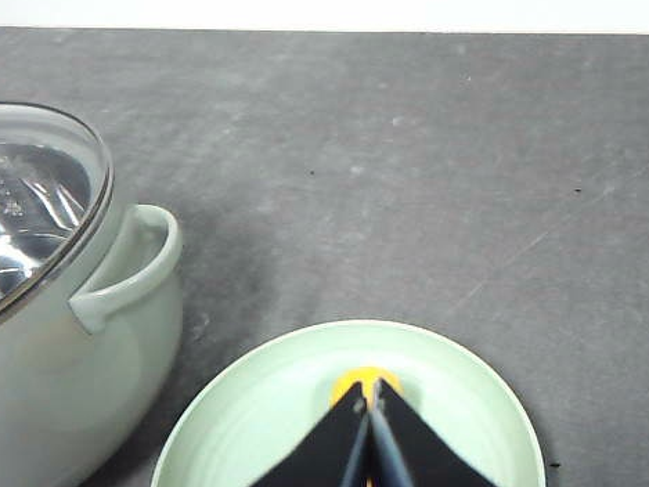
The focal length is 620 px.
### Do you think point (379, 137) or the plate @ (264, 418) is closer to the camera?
Of point (379, 137) and the plate @ (264, 418), the camera is closer to the plate @ (264, 418).

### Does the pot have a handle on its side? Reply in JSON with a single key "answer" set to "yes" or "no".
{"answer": "yes"}

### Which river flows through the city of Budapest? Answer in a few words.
The Danube

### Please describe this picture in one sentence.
A dark gripper reaches over a yellow object on a pale green plate, next to a light-coloured pot with a glass lid on a grey surface.

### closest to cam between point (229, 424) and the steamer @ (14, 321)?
Of point (229, 424) and the steamer @ (14, 321), the shallower in depth is the steamer @ (14, 321).

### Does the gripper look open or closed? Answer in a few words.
Closed, or nearly so.

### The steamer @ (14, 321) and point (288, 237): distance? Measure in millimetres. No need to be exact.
The distance from the steamer @ (14, 321) to point (288, 237) is 250 mm.

